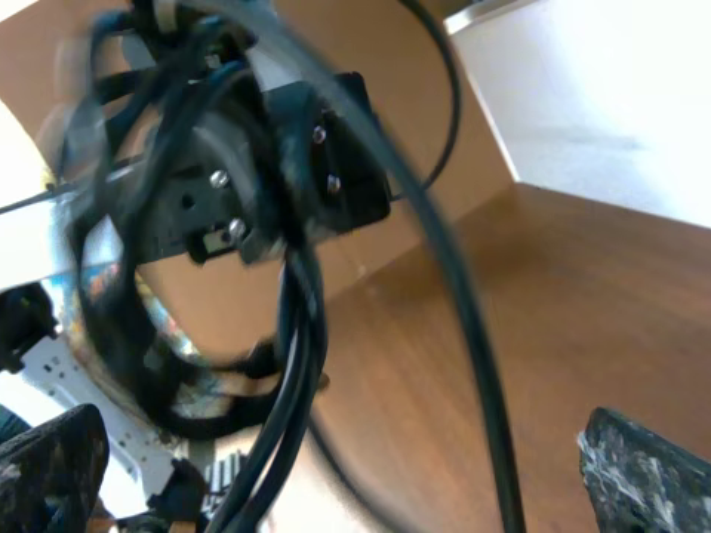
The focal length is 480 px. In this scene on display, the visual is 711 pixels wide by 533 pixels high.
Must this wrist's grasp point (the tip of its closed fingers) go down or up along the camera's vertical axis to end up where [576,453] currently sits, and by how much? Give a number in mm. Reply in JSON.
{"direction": "down", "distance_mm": 155}

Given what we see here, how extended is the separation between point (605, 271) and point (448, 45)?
23.01 inches

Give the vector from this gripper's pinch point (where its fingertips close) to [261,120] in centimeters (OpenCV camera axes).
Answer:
(-3.1, -8.6, 7.3)

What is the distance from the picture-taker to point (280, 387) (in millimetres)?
156

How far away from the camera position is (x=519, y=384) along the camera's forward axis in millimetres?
605

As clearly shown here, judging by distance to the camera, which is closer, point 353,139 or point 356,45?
point 353,139

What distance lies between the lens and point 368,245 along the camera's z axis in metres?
1.088

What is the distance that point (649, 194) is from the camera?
0.737 metres

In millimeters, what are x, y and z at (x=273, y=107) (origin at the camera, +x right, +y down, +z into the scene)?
(-31, -61, 182)

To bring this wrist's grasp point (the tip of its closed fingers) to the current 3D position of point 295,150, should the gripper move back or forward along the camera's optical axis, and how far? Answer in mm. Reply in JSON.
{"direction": "forward", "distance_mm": 66}

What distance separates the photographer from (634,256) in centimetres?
69.4

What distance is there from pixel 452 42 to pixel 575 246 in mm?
513

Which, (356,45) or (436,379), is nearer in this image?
(436,379)

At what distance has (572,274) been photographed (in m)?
0.734

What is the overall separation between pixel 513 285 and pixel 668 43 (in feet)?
1.258

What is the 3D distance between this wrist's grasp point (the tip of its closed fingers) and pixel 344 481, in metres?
0.575

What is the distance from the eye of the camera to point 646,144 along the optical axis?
68.4 centimetres

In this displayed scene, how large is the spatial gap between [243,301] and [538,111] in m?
0.709

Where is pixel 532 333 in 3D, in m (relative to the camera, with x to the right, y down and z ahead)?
(0.243, 0.093, 0.668)

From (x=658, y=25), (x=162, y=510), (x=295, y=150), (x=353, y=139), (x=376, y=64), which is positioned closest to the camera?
(x=295, y=150)

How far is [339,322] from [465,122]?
514mm

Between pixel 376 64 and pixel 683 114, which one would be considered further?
pixel 376 64

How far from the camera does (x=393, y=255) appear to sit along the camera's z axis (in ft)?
3.630

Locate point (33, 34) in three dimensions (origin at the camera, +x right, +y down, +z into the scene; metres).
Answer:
(-0.604, -0.434, 0.877)

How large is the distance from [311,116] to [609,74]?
0.646 meters

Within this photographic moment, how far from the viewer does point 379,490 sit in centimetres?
57.3

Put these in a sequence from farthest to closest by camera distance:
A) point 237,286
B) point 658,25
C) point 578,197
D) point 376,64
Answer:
point 237,286 > point 376,64 > point 578,197 > point 658,25
